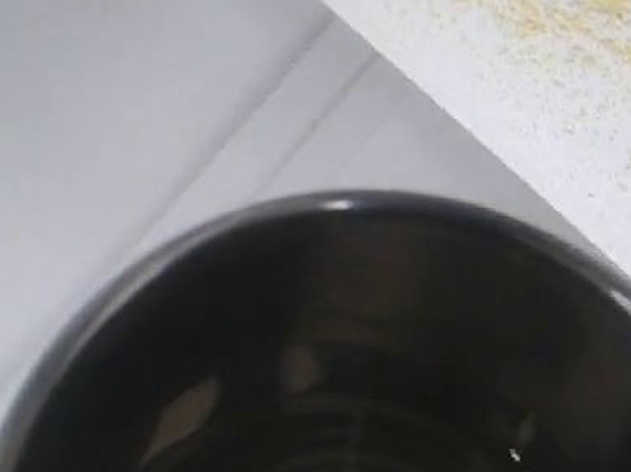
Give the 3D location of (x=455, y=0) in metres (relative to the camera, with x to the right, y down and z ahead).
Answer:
(0.065, -0.110, 0.380)

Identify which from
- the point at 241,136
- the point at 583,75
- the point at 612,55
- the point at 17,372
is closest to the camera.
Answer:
the point at 612,55

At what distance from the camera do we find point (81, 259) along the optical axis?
89.1cm

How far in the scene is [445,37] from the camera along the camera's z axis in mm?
421

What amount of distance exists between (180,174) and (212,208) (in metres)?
0.05

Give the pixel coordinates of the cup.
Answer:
[370,444]

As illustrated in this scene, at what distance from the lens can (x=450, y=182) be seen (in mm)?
990

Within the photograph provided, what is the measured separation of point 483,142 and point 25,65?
0.57m

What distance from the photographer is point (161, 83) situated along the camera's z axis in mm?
915

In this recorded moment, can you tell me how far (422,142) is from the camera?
985 millimetres

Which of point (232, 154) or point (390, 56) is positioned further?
point (232, 154)

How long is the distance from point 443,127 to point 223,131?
0.879 feet

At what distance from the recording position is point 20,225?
0.88 m

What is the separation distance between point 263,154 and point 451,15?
56.1 cm

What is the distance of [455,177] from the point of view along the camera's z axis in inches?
39.06

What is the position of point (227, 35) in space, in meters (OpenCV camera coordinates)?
(-0.101, -0.229, 0.934)

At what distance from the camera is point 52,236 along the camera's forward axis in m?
0.88

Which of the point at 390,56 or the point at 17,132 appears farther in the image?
the point at 17,132
